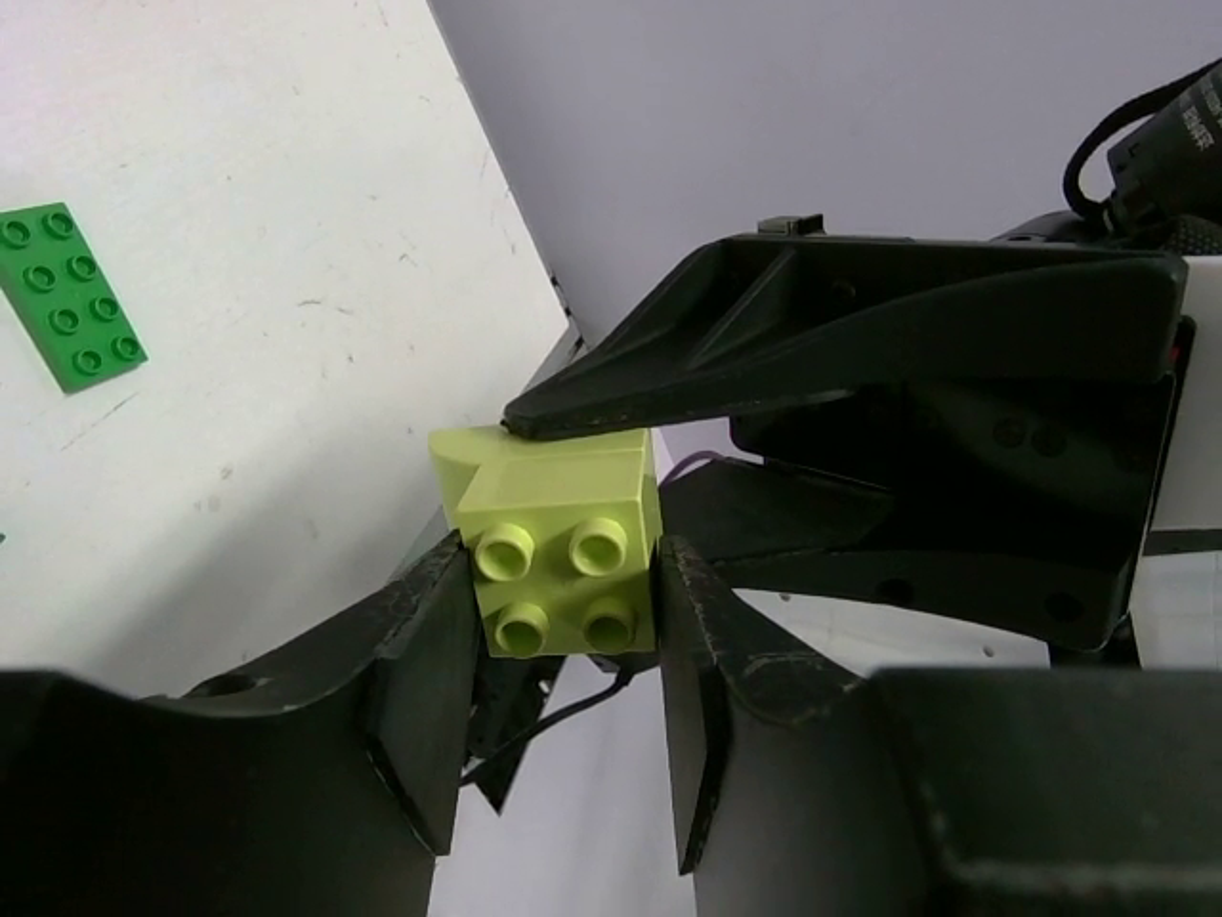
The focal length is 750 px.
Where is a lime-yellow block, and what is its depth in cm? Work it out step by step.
Position in the image: (558, 520)
Endpoints: (464, 542), (653, 542)
Size in pixels = 653 − 464 = 189 px
Physical size ≈ 3.2 cm
Depth = focal length × physical size / size in pixels = 750 × 3.2 / 189 = 12.7 cm
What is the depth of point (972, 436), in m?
0.167
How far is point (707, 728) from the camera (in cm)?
7.7
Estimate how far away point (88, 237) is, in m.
0.291
